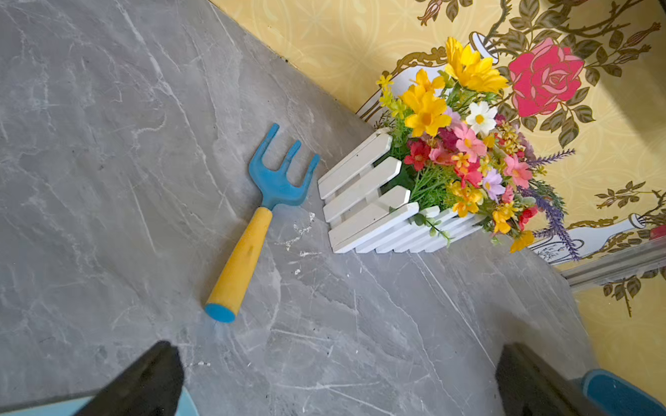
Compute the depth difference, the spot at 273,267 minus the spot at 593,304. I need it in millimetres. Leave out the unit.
-529
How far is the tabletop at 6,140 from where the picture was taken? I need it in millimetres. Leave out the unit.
234
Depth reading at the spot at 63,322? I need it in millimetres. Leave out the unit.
219
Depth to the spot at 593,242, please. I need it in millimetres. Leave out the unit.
800
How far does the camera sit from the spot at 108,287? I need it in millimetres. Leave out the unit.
240
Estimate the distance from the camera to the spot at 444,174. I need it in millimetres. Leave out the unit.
315
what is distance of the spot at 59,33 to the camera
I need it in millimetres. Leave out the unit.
285
